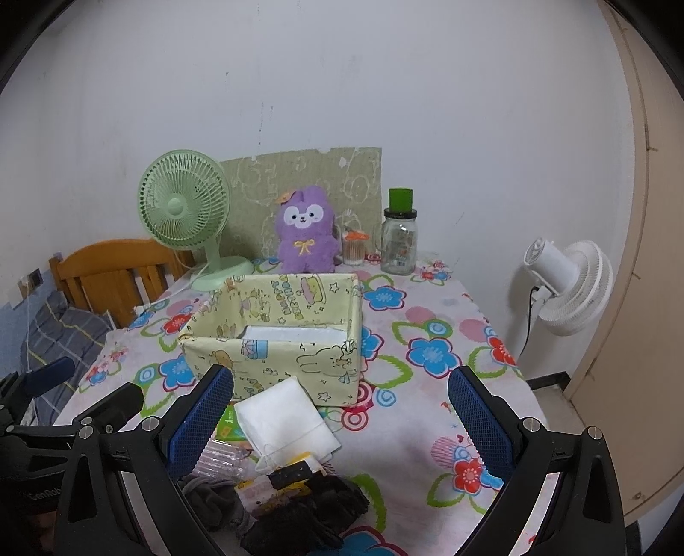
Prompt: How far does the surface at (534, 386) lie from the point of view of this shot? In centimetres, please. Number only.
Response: 102.0

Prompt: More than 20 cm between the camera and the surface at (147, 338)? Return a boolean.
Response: true

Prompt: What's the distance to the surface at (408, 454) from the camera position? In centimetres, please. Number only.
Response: 22.2

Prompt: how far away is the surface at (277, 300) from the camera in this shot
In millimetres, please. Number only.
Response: 383

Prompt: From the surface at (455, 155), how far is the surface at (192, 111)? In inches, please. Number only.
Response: 28.2

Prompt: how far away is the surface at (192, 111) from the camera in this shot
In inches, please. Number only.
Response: 20.0

